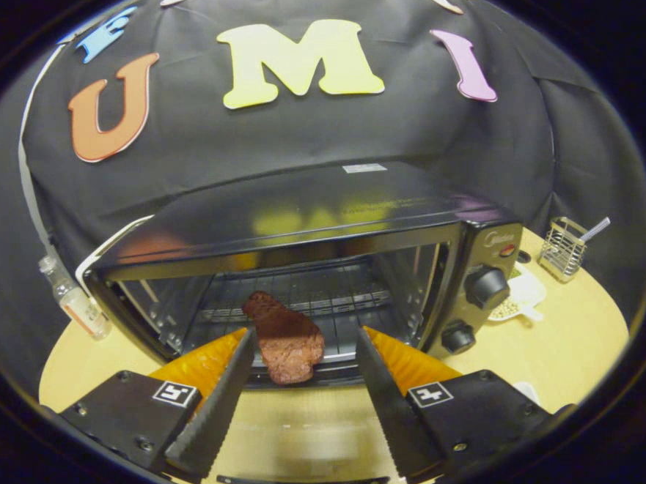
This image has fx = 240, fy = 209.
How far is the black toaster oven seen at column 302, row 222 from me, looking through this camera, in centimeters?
Around 13.8cm
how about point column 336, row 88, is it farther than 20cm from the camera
Yes
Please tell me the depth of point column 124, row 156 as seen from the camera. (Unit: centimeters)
Around 36.1cm
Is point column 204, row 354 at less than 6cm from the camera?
No
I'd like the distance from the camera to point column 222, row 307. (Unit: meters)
Around 0.263m
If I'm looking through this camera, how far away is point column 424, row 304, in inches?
Around 7.2in
